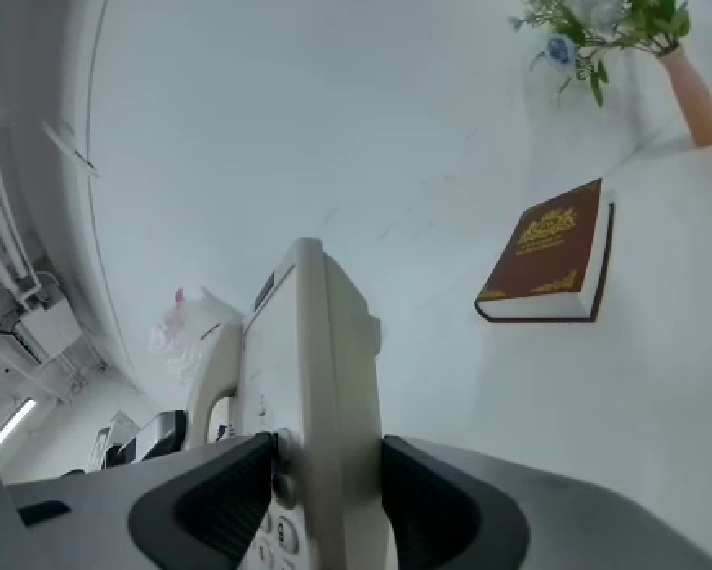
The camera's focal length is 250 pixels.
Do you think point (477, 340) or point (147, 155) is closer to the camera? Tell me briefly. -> Pretty sure it's point (477, 340).
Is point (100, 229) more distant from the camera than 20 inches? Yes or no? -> Yes.
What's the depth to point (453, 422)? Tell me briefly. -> 11.4 inches.
